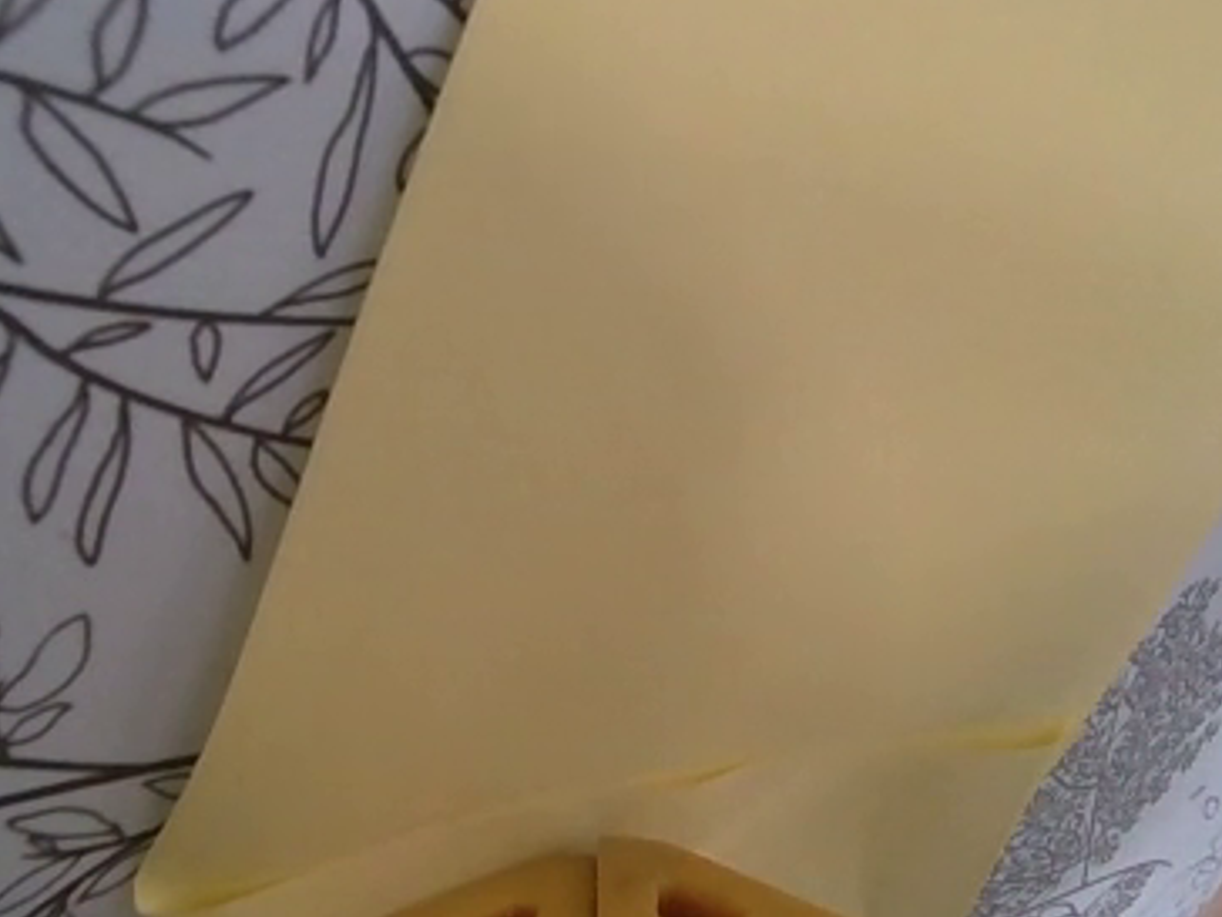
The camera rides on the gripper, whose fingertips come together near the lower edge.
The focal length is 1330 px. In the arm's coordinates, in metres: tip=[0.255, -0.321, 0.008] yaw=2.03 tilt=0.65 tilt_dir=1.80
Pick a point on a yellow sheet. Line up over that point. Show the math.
Yellow sheet: at (995, 18)
Going straight down, the gripper lands at: (593, 912)
Offset right in the image ≈ 0.027 m
Offset up in the image ≈ 0.058 m
Image right, in the arm's axes = (cos(yaw), sin(yaw)) = (cos(2.03), sin(2.03)) = (-0.443, 0.896)
Image up, in the arm's axes = (-sin(yaw), cos(yaw)) = (-0.896, -0.443)
Move = offset right × image right + offset up × image up = 0.027 × (-0.443, 0.896) + 0.058 × (-0.896, -0.443) = (-0.064, -0.002) m
New position = tip + move = (0.255, -0.321) + (-0.064, -0.002) = (0.191, -0.323) m
Distance to move = √((-0.064)² + (-0.002)²) = 0.064 m
Lined up before moving (within 0.02 m)? 0.064 ≥ 0.02, so no
